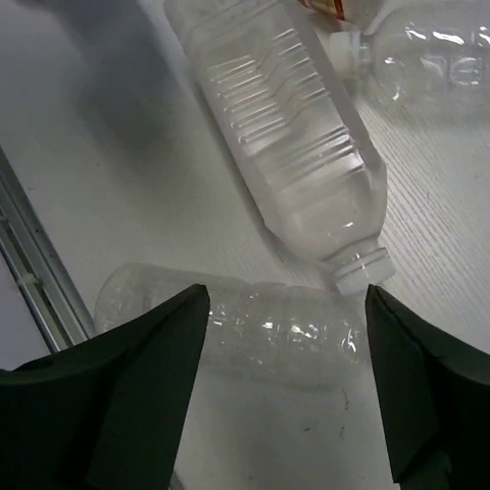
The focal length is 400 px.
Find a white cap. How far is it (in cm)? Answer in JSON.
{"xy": [375, 267], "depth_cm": 25.9}
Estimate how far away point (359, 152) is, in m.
0.24
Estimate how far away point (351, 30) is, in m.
0.31
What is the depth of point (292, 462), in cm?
29.3
